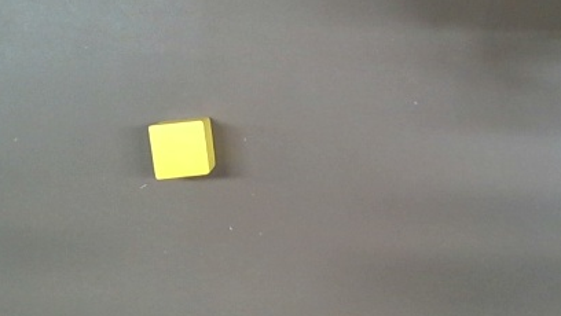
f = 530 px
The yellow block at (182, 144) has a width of 0.05m.
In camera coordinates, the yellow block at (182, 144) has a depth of 0.48m.
